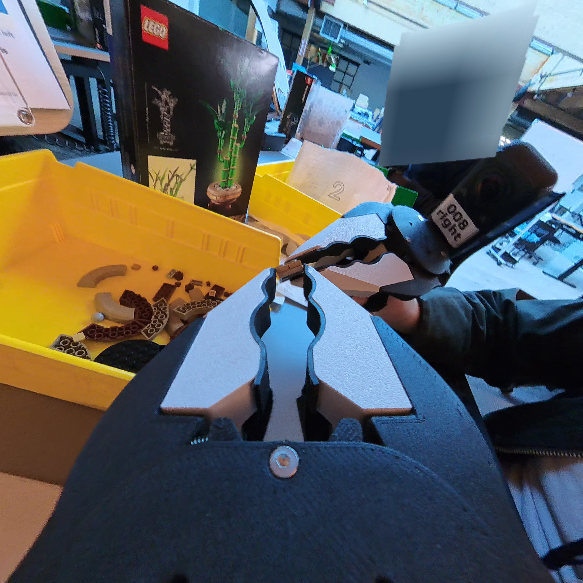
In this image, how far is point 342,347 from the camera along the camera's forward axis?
8.1cm

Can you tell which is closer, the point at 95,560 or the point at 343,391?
the point at 95,560

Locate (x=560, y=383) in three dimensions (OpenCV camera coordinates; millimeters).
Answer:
(346, 118, 315)

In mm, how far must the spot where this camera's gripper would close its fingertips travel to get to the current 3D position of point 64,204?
327

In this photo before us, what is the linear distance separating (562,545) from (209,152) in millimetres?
608

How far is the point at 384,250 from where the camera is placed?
0.219 metres

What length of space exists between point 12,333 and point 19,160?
0.173 m

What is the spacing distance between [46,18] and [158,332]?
8.046ft

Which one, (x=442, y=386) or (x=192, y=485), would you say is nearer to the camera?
(x=192, y=485)

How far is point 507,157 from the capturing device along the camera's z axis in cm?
16.3

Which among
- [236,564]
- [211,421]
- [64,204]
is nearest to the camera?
[236,564]

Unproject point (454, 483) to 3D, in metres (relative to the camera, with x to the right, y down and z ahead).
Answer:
(0.033, 0.039, 0.050)

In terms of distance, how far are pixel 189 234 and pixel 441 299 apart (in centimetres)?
35.1

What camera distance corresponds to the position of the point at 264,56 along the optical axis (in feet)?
1.067

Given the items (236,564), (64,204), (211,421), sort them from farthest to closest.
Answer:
(64,204) → (211,421) → (236,564)

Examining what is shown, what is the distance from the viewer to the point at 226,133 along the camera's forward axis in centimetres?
35.5

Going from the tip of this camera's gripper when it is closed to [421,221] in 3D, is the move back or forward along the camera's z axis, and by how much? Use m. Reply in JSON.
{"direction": "forward", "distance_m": 0.077}

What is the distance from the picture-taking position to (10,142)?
60.78 inches

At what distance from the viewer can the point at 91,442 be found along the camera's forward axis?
5.7 cm

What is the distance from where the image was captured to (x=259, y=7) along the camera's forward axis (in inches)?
38.98

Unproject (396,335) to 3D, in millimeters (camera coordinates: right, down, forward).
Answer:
(37, 16, 86)

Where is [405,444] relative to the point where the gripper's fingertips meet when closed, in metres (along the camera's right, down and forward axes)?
(0.027, 0.050, -0.096)

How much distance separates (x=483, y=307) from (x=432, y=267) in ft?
0.721

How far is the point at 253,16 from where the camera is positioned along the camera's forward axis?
4.773 metres

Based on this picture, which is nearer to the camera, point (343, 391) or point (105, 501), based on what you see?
point (105, 501)

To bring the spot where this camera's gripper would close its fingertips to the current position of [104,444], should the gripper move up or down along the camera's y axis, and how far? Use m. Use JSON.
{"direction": "down", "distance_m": 0.050}

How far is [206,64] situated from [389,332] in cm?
37.2
